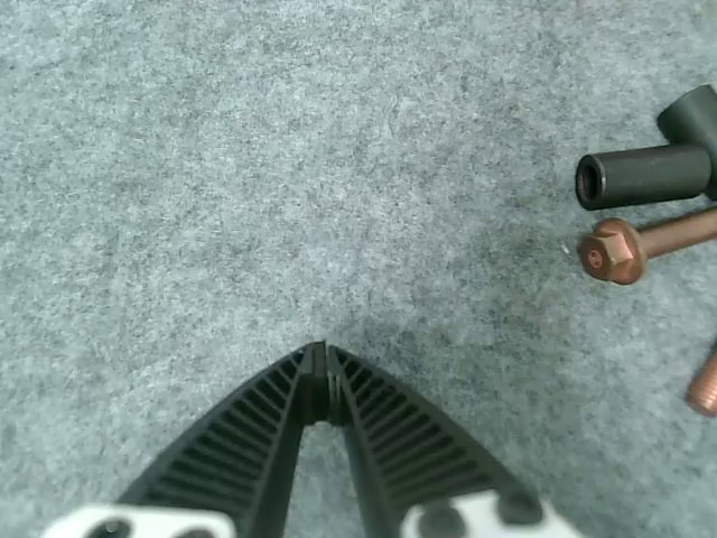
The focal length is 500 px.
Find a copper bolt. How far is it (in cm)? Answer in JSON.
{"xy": [616, 252], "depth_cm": 14.8}
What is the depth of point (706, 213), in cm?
15.8
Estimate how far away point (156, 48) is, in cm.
18.8
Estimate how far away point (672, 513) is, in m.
0.143
